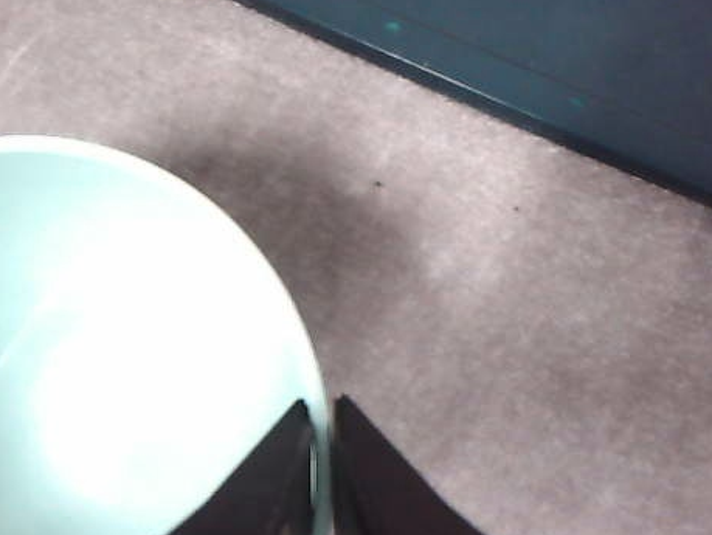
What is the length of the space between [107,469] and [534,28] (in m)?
0.151

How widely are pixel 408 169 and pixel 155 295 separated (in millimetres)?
70

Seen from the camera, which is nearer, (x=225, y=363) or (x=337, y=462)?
(x=337, y=462)

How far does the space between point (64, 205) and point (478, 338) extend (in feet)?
0.326

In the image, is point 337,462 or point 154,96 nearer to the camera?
point 337,462

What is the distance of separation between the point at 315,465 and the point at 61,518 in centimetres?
9.1

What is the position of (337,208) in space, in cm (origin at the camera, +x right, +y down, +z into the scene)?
(-0.5, -1.5, 17.8)

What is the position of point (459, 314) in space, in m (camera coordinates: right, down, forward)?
(0.025, 0.011, 0.171)

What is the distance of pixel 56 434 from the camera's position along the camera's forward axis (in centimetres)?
17.4

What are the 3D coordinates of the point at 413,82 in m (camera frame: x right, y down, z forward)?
(0.015, -0.047, 0.180)

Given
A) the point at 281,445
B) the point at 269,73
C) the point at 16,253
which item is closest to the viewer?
the point at 281,445

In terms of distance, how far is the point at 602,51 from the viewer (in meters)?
0.171

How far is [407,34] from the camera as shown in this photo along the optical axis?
0.574ft

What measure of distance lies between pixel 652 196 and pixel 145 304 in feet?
0.410

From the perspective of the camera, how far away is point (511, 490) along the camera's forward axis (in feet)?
0.540

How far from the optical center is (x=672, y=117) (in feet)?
0.548

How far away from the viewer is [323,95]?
182 mm

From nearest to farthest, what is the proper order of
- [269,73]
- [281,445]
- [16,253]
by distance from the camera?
[281,445] → [16,253] → [269,73]

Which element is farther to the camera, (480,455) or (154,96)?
(154,96)

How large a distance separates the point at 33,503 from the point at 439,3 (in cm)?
15.9

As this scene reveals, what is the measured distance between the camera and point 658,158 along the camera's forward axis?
16.4 cm

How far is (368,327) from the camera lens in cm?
17.3

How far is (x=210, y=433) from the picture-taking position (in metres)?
0.170
